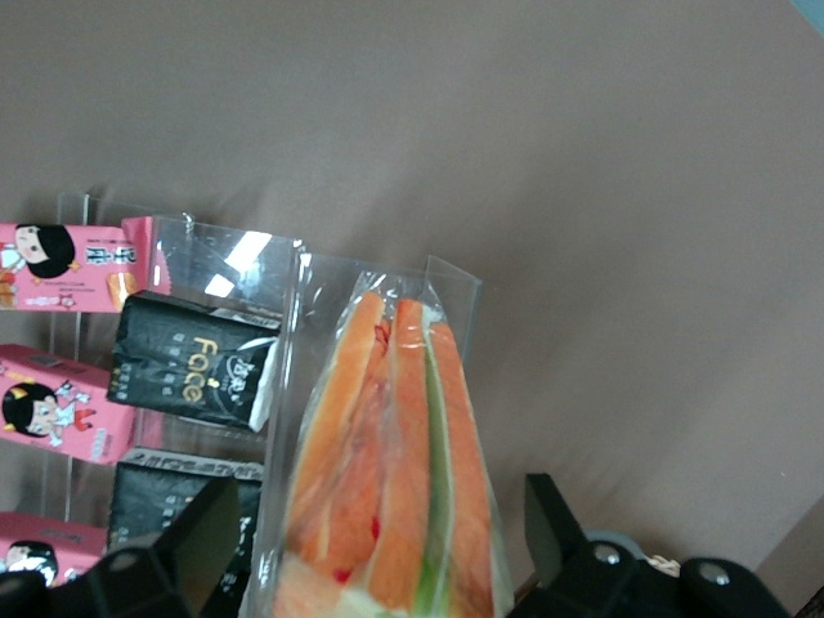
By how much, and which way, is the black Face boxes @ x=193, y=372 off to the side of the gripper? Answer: 9.7 centimeters left
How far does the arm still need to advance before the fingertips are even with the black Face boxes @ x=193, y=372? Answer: 8.1 centimeters
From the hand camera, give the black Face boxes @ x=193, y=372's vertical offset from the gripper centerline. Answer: 1.3 centimeters up
